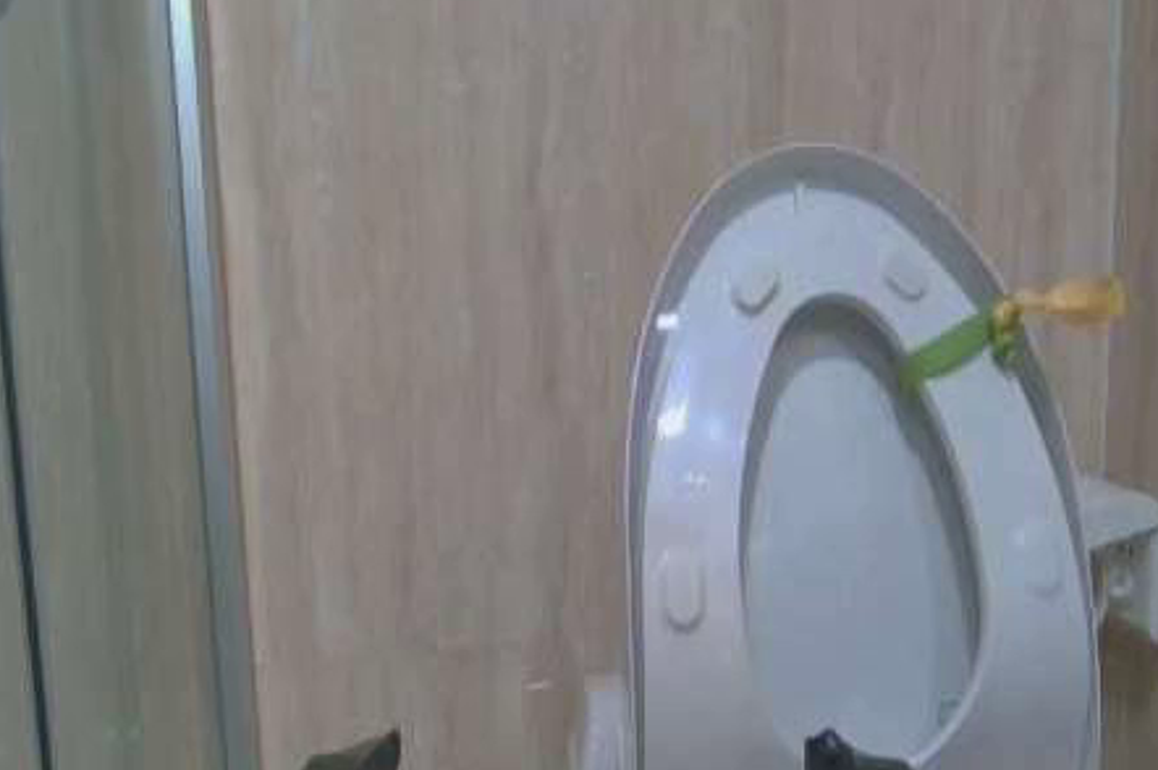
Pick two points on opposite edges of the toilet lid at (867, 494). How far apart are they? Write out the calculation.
Actual size ≈ 37.1 cm
Endpoints: (627, 506), (1072, 485)
Size in pixels = √((1072 - 627)² + (506 - 485)²) = 445 px
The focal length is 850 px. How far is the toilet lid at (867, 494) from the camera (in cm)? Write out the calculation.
Distance from the camera = focal length · actual size / size in pixels = 850 · 37.1 / 445 = 70.9 cm
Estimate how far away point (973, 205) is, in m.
1.026
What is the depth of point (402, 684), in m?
1.014
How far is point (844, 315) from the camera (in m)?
0.740
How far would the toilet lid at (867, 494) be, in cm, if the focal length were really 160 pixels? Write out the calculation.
Distance from the camera = focal length · actual size / size in pixels = 160 · 37.1 / 445 = 13.3 cm
